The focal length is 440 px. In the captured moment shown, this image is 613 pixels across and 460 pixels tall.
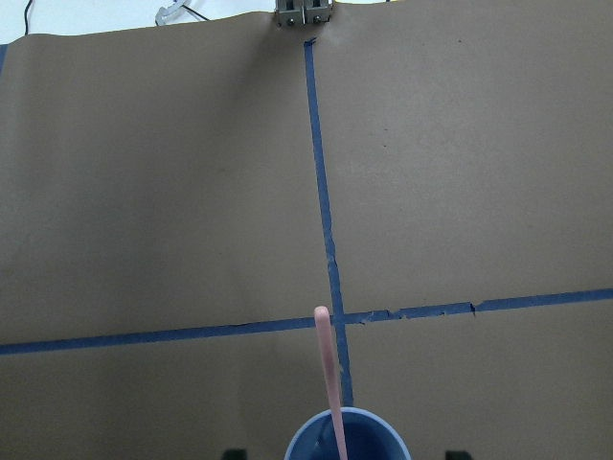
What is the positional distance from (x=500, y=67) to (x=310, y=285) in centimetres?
34.3

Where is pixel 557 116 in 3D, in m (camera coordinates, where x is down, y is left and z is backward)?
(-0.125, -0.279, -0.493)

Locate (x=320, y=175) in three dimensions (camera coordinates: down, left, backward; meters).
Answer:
(-0.058, -0.014, -0.488)

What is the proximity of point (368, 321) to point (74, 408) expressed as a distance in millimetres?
291

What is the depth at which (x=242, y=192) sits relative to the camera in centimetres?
48.8

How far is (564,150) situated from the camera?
477 mm

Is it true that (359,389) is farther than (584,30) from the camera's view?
No

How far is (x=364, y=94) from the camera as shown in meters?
0.523

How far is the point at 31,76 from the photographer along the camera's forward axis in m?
0.570

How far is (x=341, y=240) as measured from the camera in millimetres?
459

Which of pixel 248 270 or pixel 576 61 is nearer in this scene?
pixel 248 270

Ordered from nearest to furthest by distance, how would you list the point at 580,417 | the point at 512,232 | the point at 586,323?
the point at 580,417 → the point at 586,323 → the point at 512,232

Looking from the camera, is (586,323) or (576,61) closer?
(586,323)

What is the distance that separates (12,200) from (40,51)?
218 mm

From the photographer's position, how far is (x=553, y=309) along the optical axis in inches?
16.45

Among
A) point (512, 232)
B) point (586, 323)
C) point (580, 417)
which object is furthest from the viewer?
point (512, 232)

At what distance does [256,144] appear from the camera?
50.9 cm

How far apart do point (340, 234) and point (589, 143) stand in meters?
0.288

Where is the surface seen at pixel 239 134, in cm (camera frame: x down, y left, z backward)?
(-10.9, 7.9, -51.5)

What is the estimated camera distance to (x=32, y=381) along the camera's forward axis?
0.430m

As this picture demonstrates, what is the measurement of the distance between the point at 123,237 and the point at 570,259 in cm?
46.0

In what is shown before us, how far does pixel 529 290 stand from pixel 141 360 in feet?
1.249

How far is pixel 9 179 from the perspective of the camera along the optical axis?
0.517m
